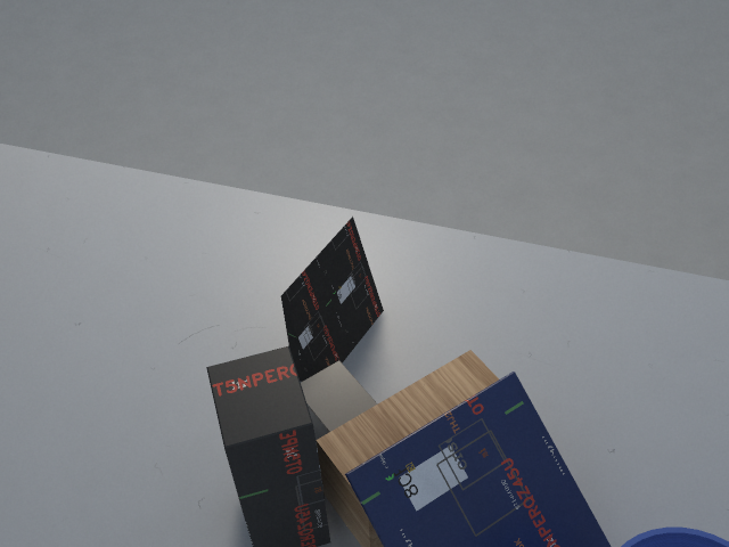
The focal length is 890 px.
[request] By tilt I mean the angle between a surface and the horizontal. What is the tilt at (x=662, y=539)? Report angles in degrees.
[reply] 80 deg
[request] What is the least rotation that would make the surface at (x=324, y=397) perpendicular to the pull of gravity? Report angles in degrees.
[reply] 0 deg
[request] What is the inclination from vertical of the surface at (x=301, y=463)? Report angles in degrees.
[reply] 0 deg
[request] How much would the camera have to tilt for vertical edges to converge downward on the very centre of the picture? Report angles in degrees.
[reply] 43 deg
